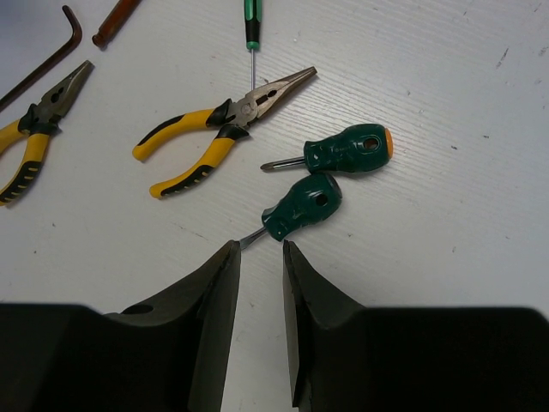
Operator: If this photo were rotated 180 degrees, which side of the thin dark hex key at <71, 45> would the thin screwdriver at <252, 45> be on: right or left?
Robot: left
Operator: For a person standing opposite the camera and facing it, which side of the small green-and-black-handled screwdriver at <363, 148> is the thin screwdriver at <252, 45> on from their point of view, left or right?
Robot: right
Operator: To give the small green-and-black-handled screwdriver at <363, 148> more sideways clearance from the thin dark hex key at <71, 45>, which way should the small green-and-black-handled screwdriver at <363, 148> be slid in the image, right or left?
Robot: right
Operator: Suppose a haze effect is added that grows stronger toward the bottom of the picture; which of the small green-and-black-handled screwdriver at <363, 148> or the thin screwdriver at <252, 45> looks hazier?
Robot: the small green-and-black-handled screwdriver
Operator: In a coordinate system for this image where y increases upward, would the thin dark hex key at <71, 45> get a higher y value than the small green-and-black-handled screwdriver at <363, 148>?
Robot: yes
